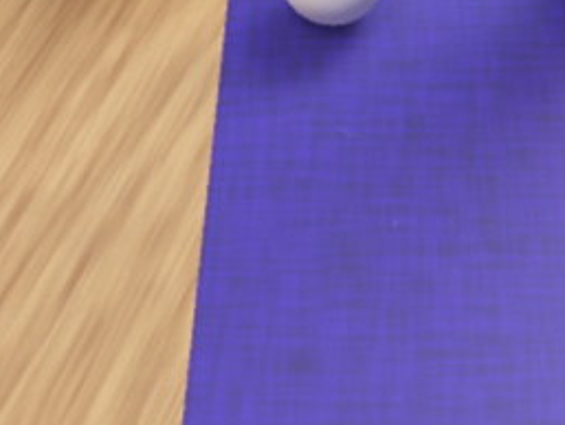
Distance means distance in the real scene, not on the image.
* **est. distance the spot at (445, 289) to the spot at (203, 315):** 0.08 meters
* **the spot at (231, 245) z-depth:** 0.54 meters
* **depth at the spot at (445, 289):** 0.52 meters
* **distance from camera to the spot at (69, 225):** 0.55 meters
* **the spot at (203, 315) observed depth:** 0.52 meters
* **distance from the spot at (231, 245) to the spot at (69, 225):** 0.06 meters
